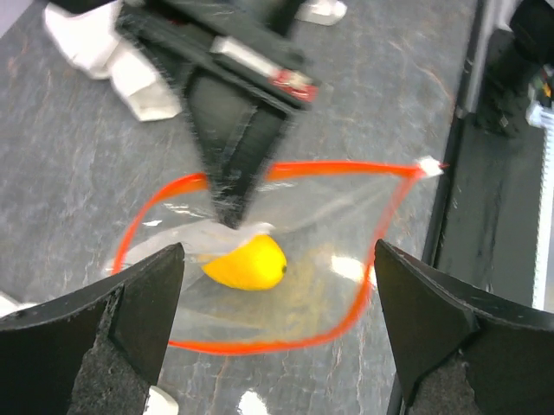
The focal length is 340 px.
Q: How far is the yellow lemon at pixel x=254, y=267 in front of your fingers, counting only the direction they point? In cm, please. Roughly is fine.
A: 8
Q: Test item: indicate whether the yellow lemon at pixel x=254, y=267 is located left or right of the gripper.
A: left
